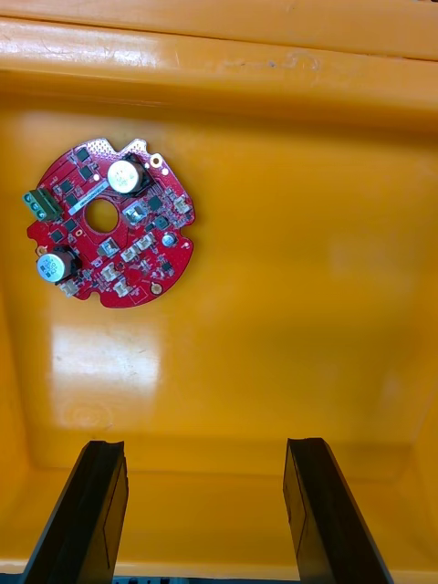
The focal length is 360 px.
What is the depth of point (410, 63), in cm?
11.9
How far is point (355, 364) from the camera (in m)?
0.247
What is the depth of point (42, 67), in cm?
12.0
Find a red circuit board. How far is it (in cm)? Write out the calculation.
Pixel: (152, 272)
Edges: (65, 153), (160, 295)
Span in pixels = √((160 − 65)² + (295 − 153)²) = 171 px
Physical span ≈ 9.2 cm
Distance from the camera = focal length × physical span ÷ span in pixels = 360 × 9.2 ÷ 171 = 19.4 cm
